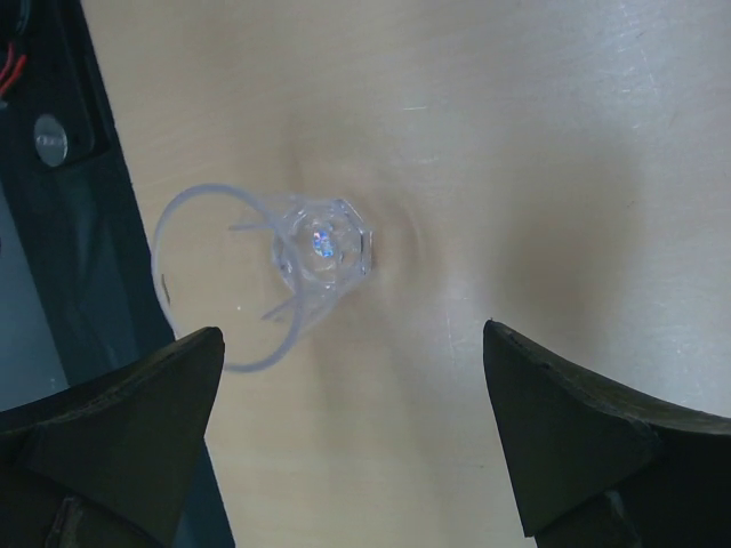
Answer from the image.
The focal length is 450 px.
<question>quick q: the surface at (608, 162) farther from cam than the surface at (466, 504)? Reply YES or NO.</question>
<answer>NO</answer>
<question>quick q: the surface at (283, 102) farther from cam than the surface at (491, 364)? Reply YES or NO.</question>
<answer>YES</answer>
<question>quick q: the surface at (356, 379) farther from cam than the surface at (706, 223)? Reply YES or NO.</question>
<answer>YES</answer>
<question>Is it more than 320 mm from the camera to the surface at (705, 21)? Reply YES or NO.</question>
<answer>NO</answer>
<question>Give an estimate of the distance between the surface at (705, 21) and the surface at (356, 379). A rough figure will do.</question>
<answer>About 184 mm</answer>
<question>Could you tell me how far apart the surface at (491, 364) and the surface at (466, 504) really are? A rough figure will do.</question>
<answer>About 105 mm</answer>
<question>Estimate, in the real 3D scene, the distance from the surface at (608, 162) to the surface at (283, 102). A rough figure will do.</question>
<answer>About 133 mm</answer>
